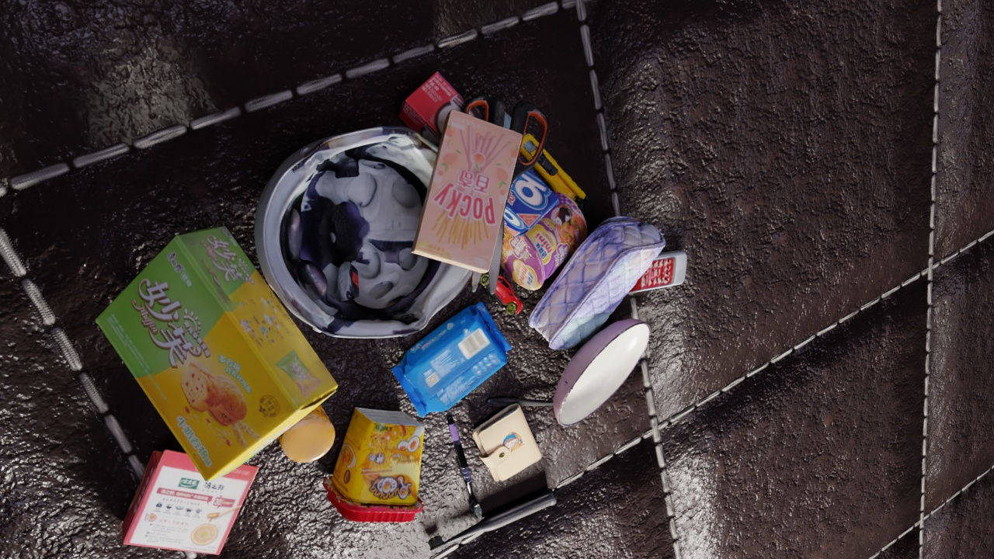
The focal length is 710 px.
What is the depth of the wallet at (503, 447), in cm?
106.3
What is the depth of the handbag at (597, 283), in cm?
95.9
